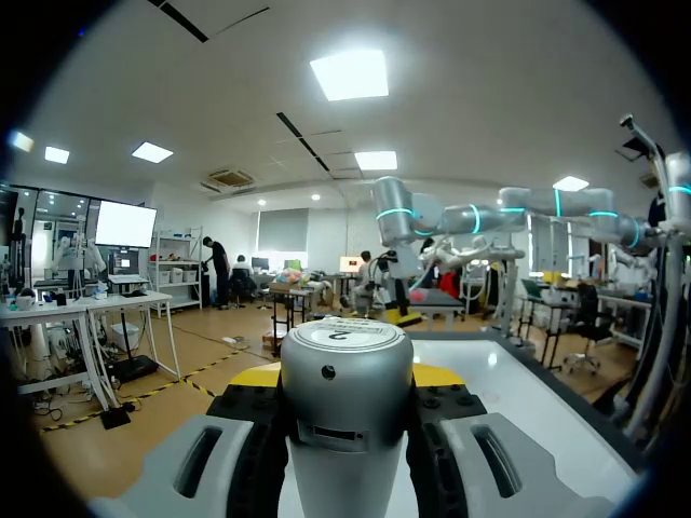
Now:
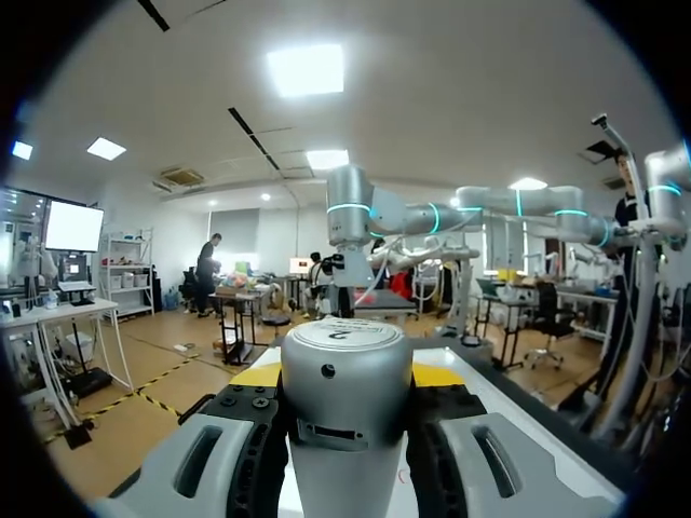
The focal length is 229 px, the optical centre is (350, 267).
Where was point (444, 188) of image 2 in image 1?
[492, 188]
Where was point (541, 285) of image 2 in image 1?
[583, 288]
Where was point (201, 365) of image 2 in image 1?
[250, 356]
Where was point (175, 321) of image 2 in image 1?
[224, 314]
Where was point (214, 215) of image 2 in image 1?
[263, 214]
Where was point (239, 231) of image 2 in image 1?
[288, 230]
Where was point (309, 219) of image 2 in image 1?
[359, 219]
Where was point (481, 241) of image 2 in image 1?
[526, 241]
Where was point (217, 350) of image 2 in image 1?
[266, 343]
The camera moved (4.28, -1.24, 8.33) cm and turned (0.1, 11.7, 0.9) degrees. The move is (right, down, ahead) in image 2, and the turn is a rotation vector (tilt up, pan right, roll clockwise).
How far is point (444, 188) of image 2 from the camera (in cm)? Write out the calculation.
In image 1: (492, 188)
Lens distortion: too large to triangulate
Estimated depth ≈ 403.7 cm
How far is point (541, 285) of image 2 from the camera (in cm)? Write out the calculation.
In image 1: (583, 288)
Lens distortion: too large to triangulate
Estimated depth ≈ 202.5 cm
